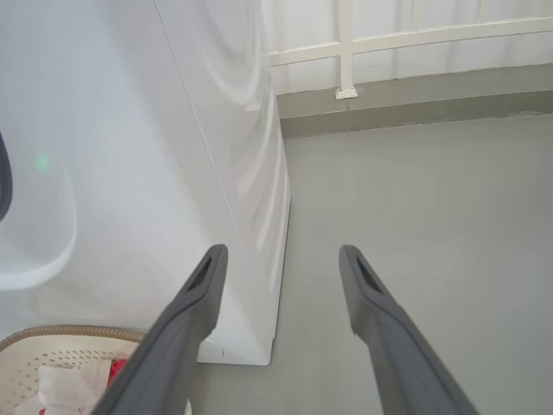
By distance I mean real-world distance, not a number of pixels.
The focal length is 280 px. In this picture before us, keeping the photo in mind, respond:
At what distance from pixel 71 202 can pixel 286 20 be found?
0.855 meters

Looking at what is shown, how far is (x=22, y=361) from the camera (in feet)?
1.226

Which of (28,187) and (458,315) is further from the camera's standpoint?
(458,315)

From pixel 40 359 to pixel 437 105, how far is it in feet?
3.470

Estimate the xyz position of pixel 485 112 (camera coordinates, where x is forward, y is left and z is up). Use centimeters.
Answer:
(81.6, -61.2, 27.8)

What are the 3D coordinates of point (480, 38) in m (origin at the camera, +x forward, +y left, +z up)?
(0.807, -0.599, 0.496)

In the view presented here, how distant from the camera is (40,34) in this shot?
137 millimetres

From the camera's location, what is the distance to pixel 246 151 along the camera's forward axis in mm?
334

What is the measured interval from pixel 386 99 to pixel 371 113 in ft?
0.266

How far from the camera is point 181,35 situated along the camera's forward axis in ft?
0.626

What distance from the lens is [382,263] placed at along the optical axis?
51.2cm

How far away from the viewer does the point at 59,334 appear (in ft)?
1.178

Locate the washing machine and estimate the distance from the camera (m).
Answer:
(136,173), 0.190 m

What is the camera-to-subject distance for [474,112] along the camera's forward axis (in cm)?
82.1

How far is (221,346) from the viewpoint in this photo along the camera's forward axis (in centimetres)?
35.6

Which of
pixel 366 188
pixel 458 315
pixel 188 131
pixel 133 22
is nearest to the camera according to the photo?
pixel 133 22

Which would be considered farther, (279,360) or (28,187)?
(279,360)

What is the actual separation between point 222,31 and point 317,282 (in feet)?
1.338
